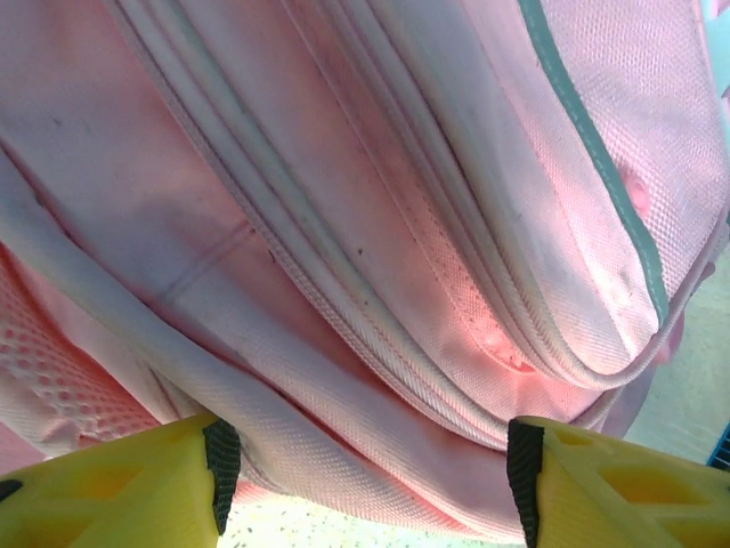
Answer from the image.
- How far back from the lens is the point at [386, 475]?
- ~0.101 meters
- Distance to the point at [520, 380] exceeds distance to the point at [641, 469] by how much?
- ~0.061 meters
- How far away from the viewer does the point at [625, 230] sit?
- ~0.133 meters
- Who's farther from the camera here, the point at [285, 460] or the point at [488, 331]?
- the point at [488, 331]
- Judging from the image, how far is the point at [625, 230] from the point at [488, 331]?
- ~0.055 meters
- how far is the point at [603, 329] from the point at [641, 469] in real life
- ~0.065 meters
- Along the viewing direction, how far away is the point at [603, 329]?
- ~0.127 meters
